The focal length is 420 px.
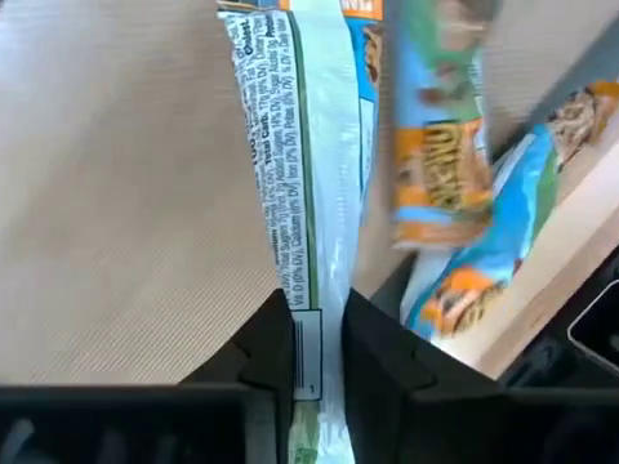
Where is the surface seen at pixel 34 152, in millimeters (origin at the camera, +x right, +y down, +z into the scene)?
(-80, -23, 115)

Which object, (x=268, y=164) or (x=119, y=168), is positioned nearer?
(x=268, y=164)

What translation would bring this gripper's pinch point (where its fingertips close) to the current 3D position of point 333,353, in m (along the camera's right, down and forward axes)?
(0.003, 0.004, -0.025)

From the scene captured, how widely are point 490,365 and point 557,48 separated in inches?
5.96

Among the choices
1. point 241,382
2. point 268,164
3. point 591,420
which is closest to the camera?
point 591,420

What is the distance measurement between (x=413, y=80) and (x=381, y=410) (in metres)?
0.10

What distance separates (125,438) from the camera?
3.4cm

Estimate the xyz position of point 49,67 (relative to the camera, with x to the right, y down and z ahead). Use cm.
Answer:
(-7.2, -4.6, 11.1)

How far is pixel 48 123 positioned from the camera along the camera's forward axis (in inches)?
4.51

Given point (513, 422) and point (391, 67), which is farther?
point (391, 67)

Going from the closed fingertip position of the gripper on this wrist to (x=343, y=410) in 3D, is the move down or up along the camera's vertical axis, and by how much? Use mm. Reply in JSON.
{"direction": "down", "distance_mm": 19}

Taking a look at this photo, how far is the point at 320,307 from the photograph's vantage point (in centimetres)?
8.4

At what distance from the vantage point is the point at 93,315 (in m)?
0.14

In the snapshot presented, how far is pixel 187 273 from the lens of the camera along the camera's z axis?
5.68 inches

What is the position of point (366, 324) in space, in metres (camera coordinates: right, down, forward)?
(0.011, 0.018, 0.083)

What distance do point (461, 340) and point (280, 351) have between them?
0.529ft

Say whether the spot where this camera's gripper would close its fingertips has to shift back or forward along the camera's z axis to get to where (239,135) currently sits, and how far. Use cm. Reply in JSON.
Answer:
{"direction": "forward", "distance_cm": 2.7}

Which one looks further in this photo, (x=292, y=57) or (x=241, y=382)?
(x=292, y=57)

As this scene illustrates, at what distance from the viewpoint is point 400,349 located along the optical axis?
72 mm

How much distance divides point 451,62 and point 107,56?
0.10 meters

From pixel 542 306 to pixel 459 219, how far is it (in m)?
0.11

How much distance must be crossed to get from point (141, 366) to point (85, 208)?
6.2cm

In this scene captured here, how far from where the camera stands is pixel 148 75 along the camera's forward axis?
121mm

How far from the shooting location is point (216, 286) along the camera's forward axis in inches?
5.90

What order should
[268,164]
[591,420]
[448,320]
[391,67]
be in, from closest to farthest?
[591,420], [268,164], [391,67], [448,320]

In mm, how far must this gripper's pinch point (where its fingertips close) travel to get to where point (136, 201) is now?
68

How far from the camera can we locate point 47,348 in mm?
133
